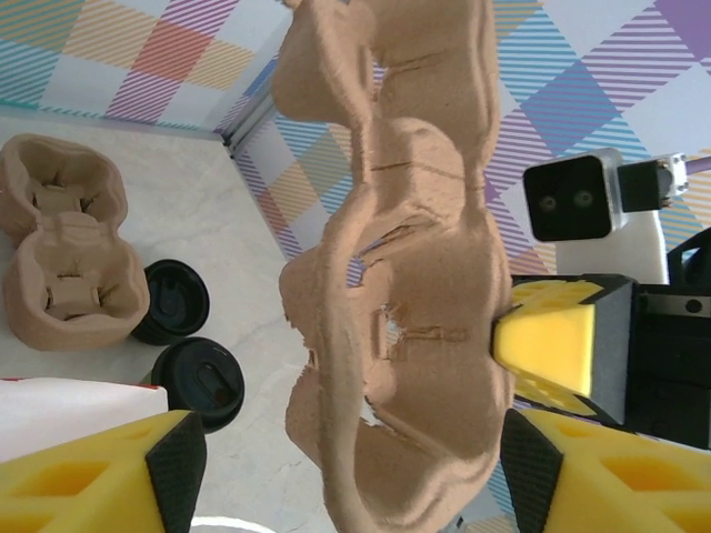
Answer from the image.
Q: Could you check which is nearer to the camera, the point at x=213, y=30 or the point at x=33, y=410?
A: The point at x=33, y=410.
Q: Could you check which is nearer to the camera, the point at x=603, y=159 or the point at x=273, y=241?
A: The point at x=603, y=159.
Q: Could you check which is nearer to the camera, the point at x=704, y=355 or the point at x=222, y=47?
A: The point at x=704, y=355.
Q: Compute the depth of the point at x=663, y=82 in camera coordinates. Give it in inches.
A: ~20.4 in.
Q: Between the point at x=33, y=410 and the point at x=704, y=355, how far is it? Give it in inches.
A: ~10.3 in.
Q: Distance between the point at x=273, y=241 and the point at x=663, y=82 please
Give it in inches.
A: ~23.2 in.
